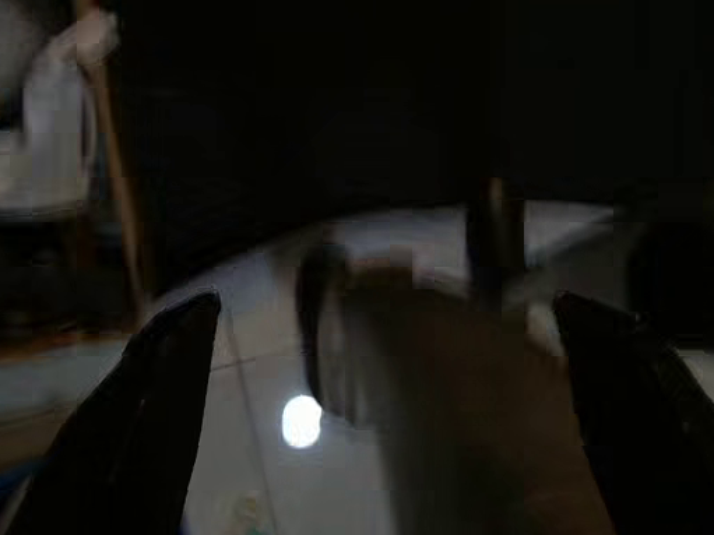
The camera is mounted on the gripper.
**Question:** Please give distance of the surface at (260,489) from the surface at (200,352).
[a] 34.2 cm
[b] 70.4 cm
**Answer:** [b]

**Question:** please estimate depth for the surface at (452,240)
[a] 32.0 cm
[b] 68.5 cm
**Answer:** [b]

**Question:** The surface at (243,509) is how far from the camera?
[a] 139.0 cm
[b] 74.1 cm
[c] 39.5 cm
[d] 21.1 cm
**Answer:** [b]

